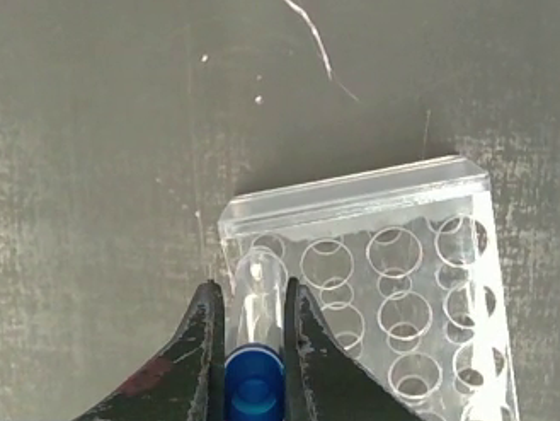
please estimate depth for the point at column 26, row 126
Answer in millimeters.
Depth: 217 mm.
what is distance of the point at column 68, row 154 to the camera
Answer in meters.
The point at column 68, row 154 sits about 0.219 m away.
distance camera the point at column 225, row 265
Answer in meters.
0.225 m or so.
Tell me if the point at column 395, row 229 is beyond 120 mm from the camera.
Yep.
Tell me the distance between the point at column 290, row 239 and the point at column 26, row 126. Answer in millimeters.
Roughly 94 mm in a straight line.
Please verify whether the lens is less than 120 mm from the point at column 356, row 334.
Nope.
